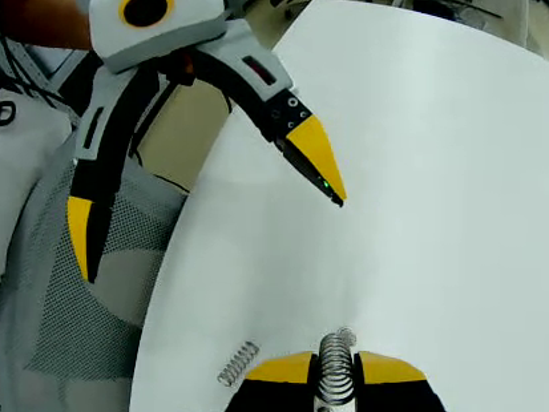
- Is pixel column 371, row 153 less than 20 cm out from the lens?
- no
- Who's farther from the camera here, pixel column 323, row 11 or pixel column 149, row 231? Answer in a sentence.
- Pixel column 323, row 11 is the more distant one.
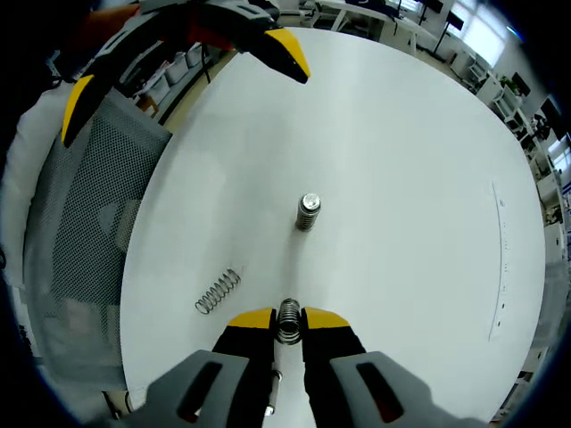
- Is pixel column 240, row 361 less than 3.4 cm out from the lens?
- no
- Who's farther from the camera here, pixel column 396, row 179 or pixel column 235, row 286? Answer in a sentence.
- Pixel column 396, row 179 is the more distant one.
